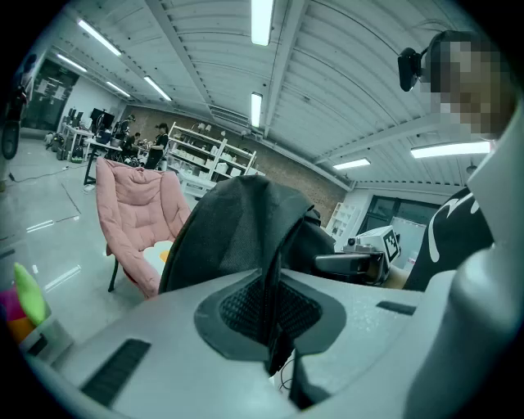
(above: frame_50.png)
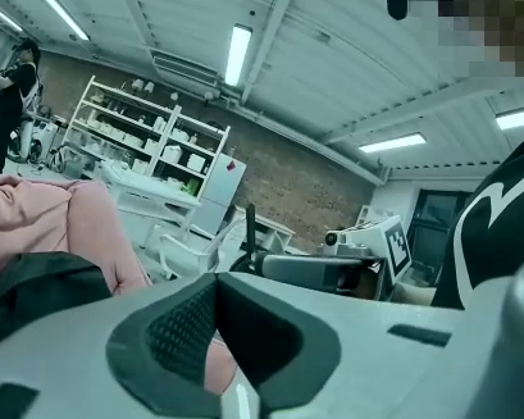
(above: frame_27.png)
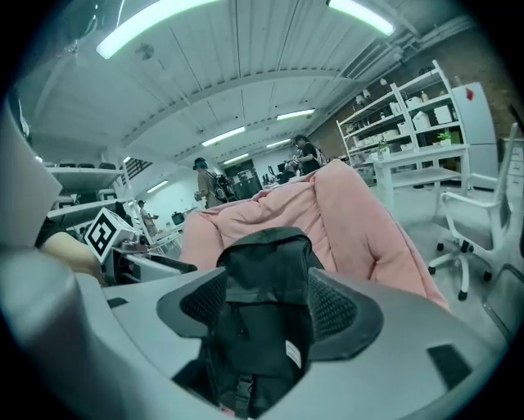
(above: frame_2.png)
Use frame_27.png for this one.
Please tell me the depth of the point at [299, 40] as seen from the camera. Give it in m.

That's 1.84 m.

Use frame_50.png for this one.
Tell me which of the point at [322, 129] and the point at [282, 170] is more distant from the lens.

It would be the point at [282, 170].

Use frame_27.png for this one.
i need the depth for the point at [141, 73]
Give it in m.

Somewhere near 2.96 m.

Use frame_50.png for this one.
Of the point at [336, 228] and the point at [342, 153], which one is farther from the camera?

Farther: the point at [336, 228]

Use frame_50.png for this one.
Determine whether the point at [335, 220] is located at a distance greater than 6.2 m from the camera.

Nope

